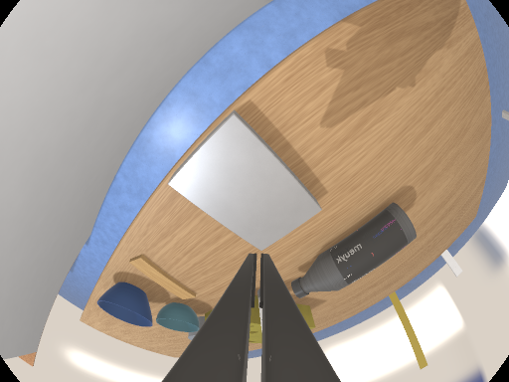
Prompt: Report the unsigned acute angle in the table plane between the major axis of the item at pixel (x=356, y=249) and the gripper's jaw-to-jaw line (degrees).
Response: 41°

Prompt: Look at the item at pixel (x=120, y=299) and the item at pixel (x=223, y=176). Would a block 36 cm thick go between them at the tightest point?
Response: No

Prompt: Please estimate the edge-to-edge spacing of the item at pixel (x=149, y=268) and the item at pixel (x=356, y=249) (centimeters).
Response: 17 cm

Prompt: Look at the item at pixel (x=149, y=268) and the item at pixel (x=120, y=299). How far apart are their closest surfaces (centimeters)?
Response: 6 cm

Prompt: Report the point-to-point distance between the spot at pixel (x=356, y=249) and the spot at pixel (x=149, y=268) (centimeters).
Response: 29 cm

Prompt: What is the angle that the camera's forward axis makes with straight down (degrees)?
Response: 33°

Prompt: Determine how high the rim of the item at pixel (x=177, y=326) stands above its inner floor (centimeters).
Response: 4 cm

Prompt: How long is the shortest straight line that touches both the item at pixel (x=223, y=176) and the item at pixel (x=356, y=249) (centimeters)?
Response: 7 cm

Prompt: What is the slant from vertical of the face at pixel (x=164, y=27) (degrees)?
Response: 0°

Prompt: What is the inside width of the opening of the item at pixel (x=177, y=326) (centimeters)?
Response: 9 cm

